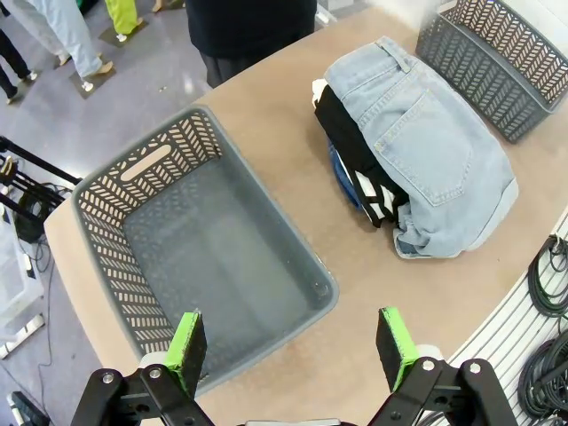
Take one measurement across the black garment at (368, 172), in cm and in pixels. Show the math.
Real size ≈ 20.2 cm
Opposite edges: (322, 95), (397, 220)
Size in the image = √((397 − 322)² + (220 − 95)²) = 146 px
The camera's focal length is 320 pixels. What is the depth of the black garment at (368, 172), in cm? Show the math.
Distance = focal length × real size ÷ size in the image = 320 × 20.2 ÷ 146 = 44.3 cm
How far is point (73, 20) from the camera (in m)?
1.274
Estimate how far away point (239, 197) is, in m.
0.478
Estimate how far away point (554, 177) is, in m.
0.455
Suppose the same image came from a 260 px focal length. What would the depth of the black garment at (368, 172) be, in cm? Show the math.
Distance = focal length × real size ÷ size in the image = 260 × 20.2 ÷ 146 = 36.0 cm
